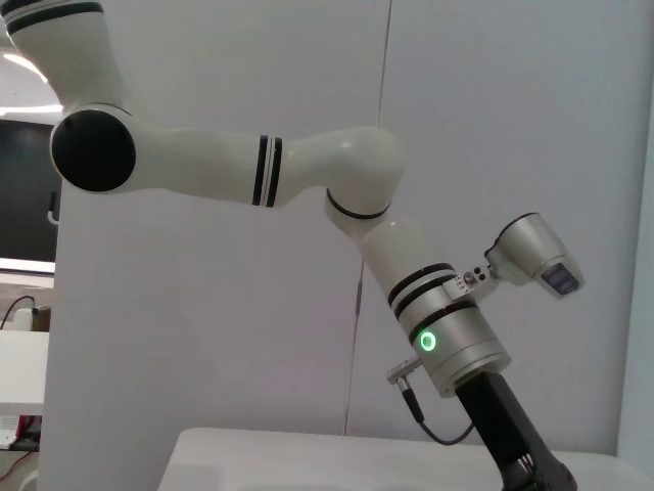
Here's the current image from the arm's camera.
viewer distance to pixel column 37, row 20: 41.3 cm
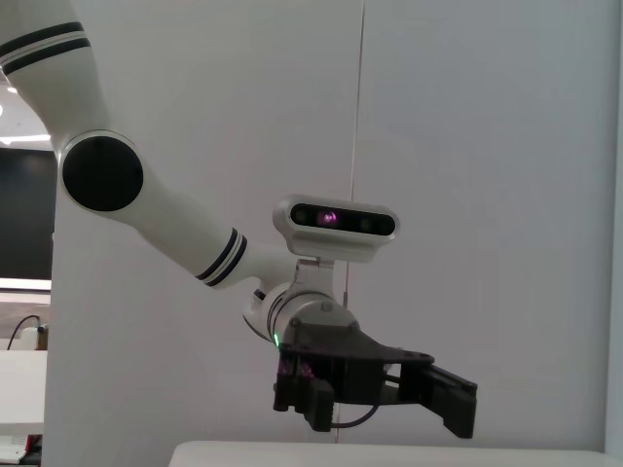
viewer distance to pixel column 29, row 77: 36.6 cm
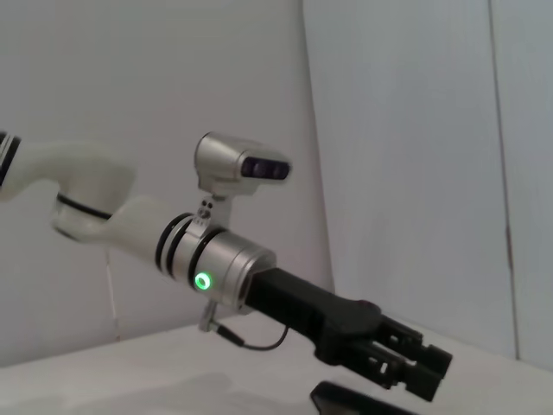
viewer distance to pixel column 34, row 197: 71.4 cm
